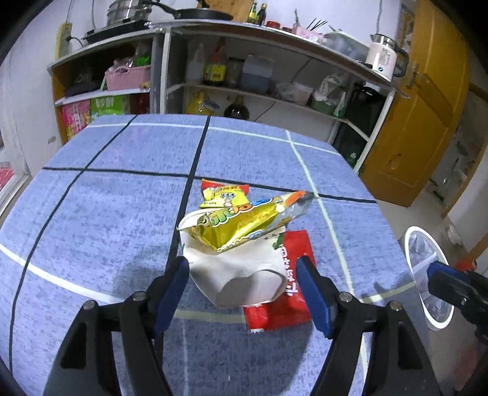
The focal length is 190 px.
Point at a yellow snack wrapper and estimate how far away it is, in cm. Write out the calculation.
Position in the image: (244, 219)
Opposite edges: (243, 204), (256, 238)
Size in pixels = √((256 − 243)² + (238 − 204)²) = 36 px
Real size ≈ 2.7 cm
Depth = focal length × real size ÷ size in pixels = 190 × 2.7 ÷ 36 = 14.2 cm
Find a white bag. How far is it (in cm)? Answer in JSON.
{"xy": [241, 274], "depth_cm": 10.9}
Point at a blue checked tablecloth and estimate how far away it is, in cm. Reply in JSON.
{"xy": [106, 219], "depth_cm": 15.1}
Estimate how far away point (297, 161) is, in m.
0.30
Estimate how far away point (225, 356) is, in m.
0.10
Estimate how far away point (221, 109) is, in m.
1.00
